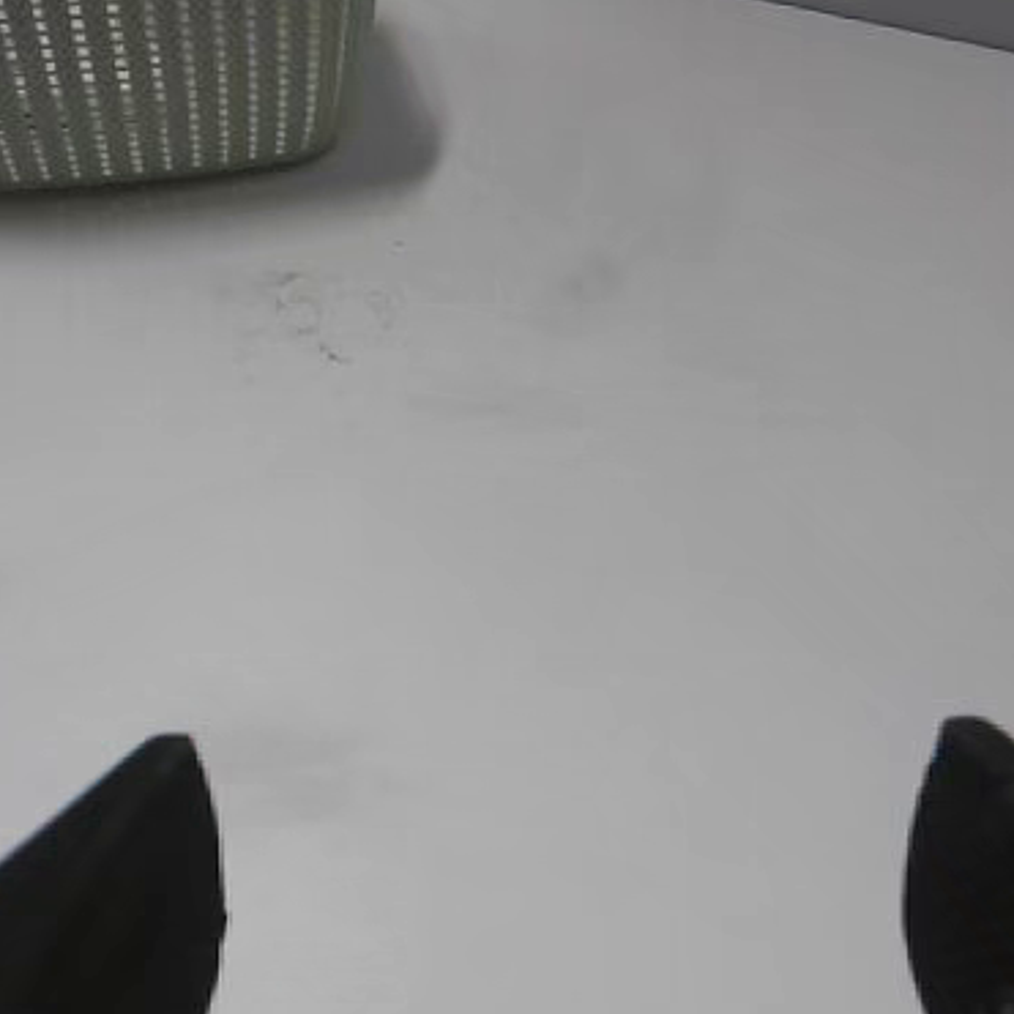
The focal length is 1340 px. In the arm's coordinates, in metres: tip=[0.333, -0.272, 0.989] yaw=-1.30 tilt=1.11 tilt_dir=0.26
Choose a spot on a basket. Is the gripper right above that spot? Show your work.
Basket: at (94, 77)
Where the gripper would land: below the picture
Error right in the picture: about -0.149 m
Error up in the picture: about 0.354 m
Picture right, in the arm's axes = (cos(yaw), sin(yaw)) = (cos(-1.30), sin(-1.30)) = (0.267, -0.964)
Picture up, in the arm's axes = (-sin(yaw), cos(yaw)) = (0.964, 0.267)
Move = error right * picture right + error up * picture up = -0.149 * (0.267, -0.964) + 0.354 * (0.964, 0.267) = (0.301, 0.238) m
Goal = tip + move = (0.333, -0.272) + (0.301, 0.238) = (0.634, -0.034) m
Distance to move = sqrt(0.301^2 + 0.238^2) = 0.384 m
Lined up (within 0.02 m)? 0.384 >= 0.02, so no
